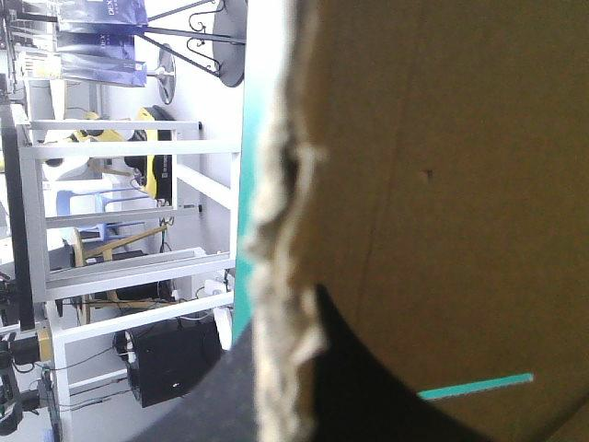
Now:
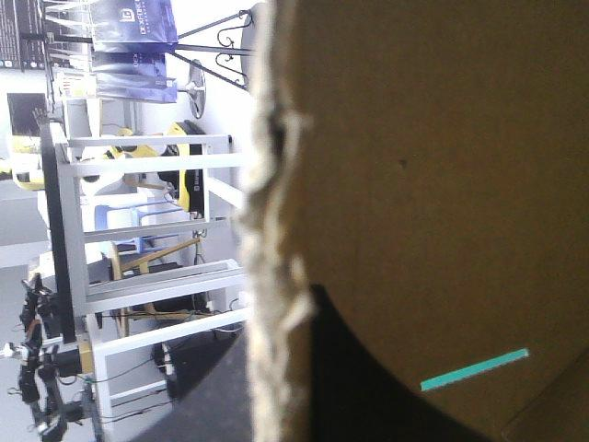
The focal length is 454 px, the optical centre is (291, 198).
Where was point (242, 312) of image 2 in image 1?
[208, 300]
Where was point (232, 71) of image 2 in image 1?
[203, 56]
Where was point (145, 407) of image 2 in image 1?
[105, 395]
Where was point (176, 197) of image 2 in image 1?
[143, 184]
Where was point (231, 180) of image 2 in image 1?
[201, 168]
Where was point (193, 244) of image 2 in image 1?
[160, 232]
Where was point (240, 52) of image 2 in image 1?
[212, 38]
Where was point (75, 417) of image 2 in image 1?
[31, 406]
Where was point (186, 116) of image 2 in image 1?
[155, 101]
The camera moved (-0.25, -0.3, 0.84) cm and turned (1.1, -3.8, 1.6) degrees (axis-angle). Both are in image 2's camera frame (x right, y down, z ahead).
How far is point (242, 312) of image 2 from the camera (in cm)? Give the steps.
Same point in image 1: (208, 300)
Lens distortion: small
With the camera's turn undone = (208, 300) rotated by (-1.1, 3.8, -1.6) degrees = (241, 310)
Disparity in y = 310 - 312 = -2 px, too small to triangulate
Estimated depth: about 218.6 cm
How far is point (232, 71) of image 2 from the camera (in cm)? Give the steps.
Same point in image 1: (203, 56)
Lens distortion: small
With the camera's turn undone = (203, 56) rotated by (-1.1, 3.8, -1.6) degrees = (231, 69)
Disparity in y = 69 - 71 = -2 px, too small to triangulate
Estimated depth: about 258.5 cm
